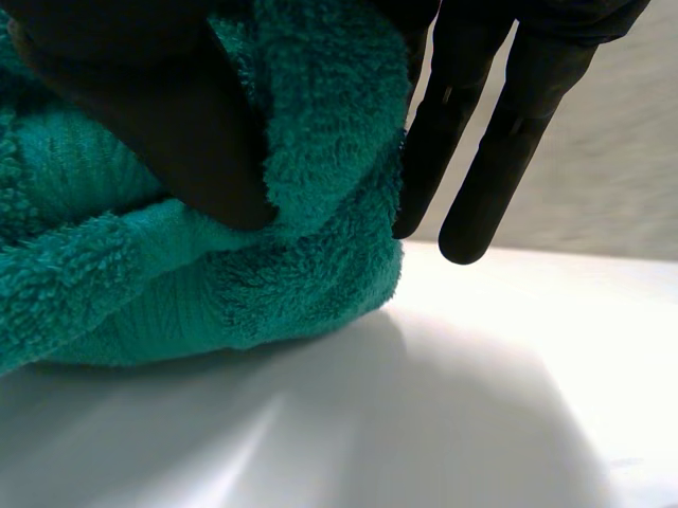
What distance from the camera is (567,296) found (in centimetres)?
30.3

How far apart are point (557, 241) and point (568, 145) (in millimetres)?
108

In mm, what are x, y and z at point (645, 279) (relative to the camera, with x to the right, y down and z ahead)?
(279, 26, 371)

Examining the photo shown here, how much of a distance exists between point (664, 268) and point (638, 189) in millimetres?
88

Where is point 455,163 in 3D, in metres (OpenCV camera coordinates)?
(0.139, -0.101, 0.485)

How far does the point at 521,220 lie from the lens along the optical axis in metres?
0.483

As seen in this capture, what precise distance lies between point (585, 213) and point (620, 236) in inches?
1.83

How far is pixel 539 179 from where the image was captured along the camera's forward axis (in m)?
0.469

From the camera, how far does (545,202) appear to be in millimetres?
473

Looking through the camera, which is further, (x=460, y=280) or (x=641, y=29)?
(x=641, y=29)

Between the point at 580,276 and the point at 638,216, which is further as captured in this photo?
the point at 638,216

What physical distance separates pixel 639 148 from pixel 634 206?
62 mm

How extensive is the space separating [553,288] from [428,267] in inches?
4.00

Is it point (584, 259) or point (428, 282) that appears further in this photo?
point (584, 259)

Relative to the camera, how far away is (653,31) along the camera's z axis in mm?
415

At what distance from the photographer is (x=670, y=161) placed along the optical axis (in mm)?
437

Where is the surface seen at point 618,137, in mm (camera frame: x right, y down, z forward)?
(303, -122, 442)

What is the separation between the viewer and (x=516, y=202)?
0.480 metres

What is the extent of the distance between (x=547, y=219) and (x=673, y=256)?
139mm

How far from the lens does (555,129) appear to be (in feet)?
1.490

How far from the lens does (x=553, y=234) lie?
479 millimetres
